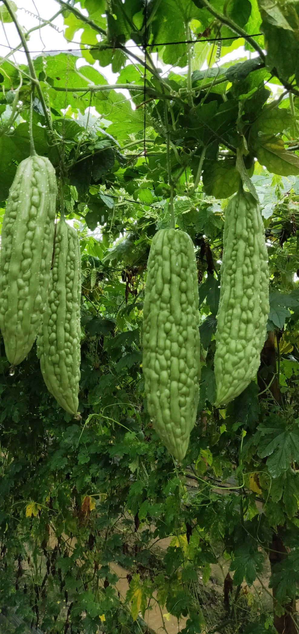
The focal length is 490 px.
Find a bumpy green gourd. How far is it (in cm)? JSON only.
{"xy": [171, 339], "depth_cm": 57.3}
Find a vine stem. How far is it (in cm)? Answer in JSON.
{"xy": [170, 167], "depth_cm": 64.1}
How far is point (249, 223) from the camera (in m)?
0.622
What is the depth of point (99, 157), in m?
0.915
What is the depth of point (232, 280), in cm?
60.8
